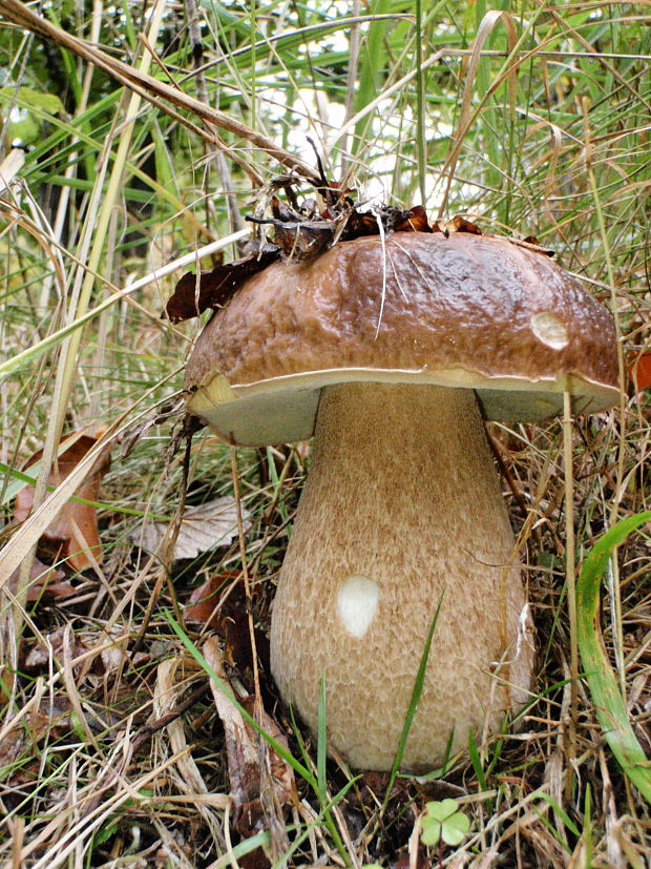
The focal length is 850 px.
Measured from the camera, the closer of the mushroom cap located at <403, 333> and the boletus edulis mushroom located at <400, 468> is the mushroom cap.
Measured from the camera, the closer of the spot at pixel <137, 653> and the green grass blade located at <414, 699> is the green grass blade located at <414, 699>.
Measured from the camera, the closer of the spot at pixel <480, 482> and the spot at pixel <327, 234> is the spot at pixel <327, 234>.
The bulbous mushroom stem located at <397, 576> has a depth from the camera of 25 cm.
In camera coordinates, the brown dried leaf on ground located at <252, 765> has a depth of 23 cm.
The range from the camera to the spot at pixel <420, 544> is 25 cm.
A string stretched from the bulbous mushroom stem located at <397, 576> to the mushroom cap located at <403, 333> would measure 8 cm.
